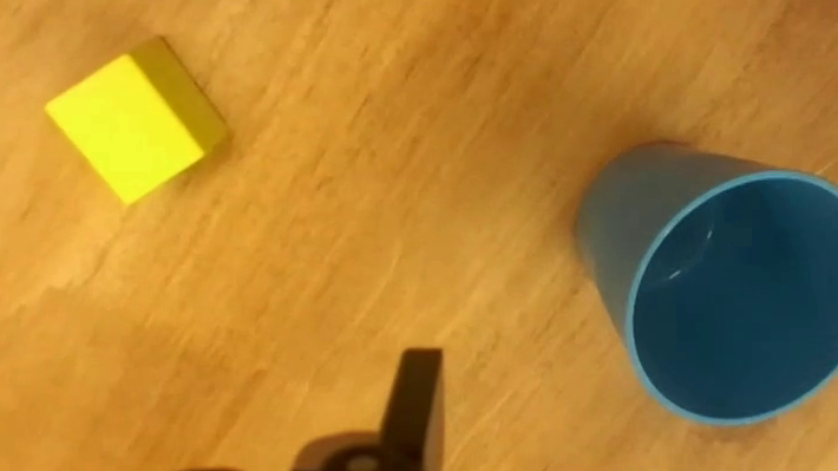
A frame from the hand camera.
Input: If a bug swapped left and right in a detector, which object would it wrongly call the right one, the small yellow block located at (x=136, y=117) or the blue cup?
A) the blue cup B) the small yellow block
Output: B
Input: Sharing only one half of the picture, right or left, which half would mostly show the small yellow block located at (x=136, y=117)?
A) left B) right
Output: A
Input: To move the blue cup toward the middle of the image, do I slide it right or left?
A) left B) right
Output: A
Input: After a quarter turn clockwise of the image, which of the small yellow block located at (x=136, y=117) or the blue cup lies closer to the right edge?
A) the small yellow block B) the blue cup
Output: A
